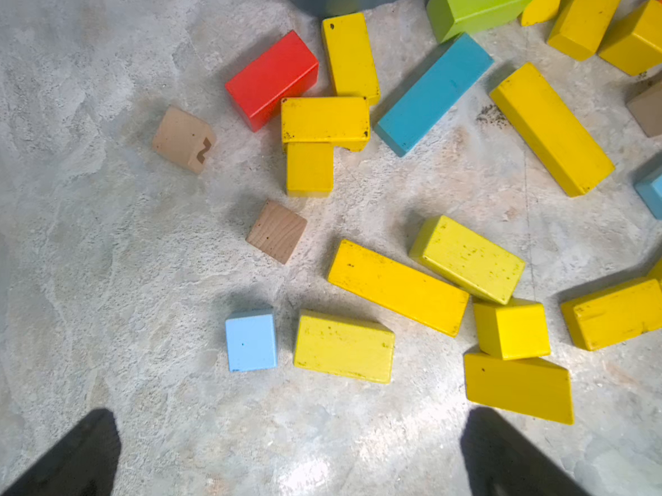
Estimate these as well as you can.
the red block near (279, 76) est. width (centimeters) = 3
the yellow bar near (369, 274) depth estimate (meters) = 0.25
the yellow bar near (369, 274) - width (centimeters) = 3
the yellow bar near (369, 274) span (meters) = 0.09
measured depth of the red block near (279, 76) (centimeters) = 25
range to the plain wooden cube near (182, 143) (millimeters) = 240
